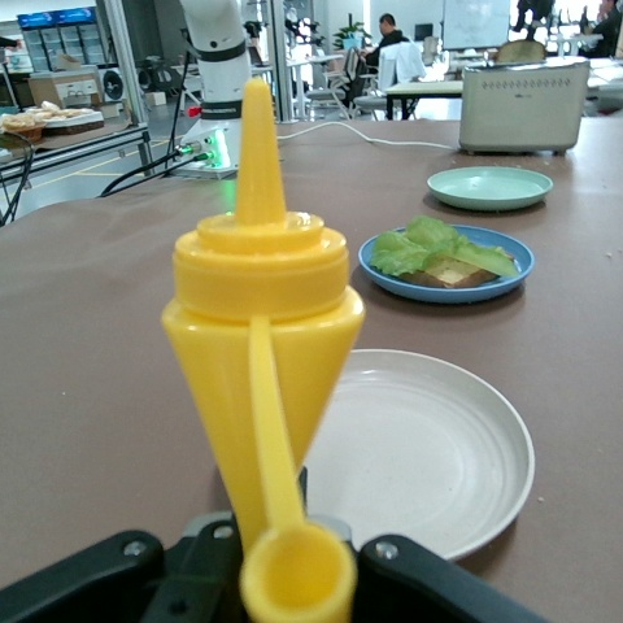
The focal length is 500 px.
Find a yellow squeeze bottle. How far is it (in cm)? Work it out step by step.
Location: (264, 317)
Endpoints: (187, 381), (356, 334)
Size in pixels = √((356 − 187)² + (381 − 334)²) = 175 px
Actual size ≈ 3.9 cm
Depth = focal length × actual size ÷ size in pixels = 500 × 3.9 ÷ 175 = 11.1 cm
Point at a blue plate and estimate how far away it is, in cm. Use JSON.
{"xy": [495, 291], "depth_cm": 51.0}
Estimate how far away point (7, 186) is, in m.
1.471
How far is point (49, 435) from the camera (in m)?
0.386
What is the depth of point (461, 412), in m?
0.365
